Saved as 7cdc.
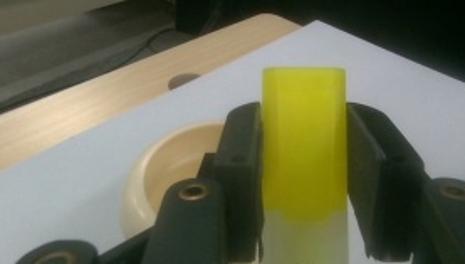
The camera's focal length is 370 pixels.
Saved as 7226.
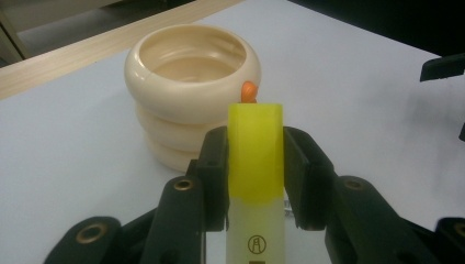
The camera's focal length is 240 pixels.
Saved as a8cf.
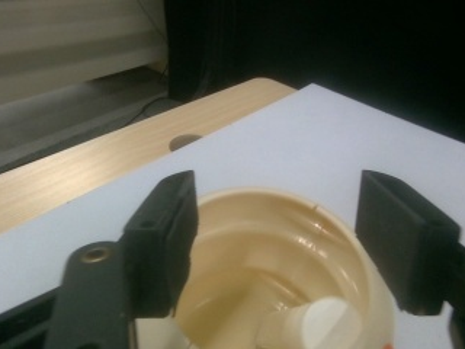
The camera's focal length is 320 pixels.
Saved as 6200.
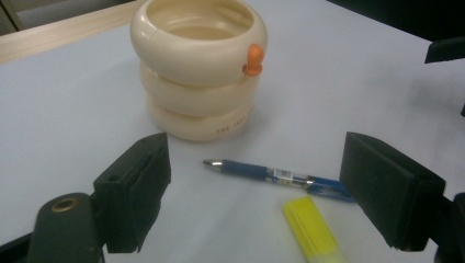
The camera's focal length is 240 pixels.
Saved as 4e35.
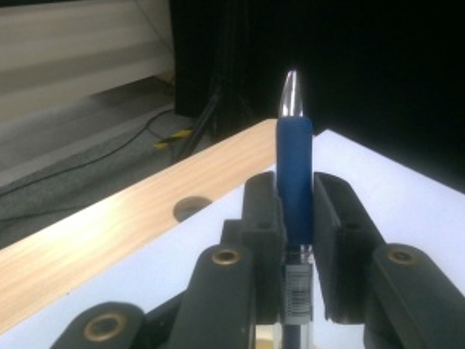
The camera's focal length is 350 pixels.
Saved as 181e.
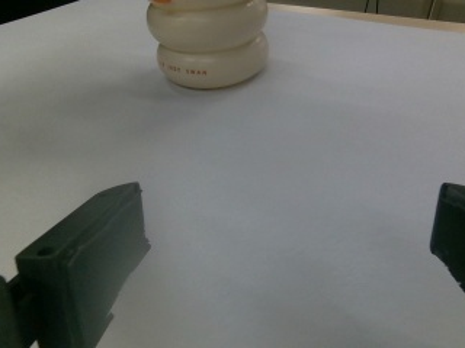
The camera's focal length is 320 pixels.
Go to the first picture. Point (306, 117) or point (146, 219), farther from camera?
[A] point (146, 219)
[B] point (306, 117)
[A]
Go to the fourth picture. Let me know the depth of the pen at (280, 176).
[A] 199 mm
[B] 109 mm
[A]
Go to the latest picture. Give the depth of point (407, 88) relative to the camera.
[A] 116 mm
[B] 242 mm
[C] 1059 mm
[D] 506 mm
[B]
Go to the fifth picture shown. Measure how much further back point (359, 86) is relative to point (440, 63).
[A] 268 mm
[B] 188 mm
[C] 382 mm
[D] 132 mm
[B]
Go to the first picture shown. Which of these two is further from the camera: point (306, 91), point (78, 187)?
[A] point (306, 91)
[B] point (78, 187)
[B]
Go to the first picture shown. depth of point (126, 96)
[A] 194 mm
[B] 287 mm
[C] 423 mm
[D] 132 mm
[C]
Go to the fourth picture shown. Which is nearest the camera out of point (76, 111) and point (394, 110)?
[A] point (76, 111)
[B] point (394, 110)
[A]
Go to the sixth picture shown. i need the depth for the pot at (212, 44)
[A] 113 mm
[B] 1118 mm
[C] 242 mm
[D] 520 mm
[C]
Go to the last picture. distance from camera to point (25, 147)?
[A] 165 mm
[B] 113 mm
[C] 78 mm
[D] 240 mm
[D]
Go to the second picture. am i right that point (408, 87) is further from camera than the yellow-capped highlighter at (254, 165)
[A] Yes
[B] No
[A]
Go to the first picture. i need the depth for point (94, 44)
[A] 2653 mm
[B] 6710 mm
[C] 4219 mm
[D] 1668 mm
[D]
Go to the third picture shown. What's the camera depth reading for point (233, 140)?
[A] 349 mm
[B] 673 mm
[A]
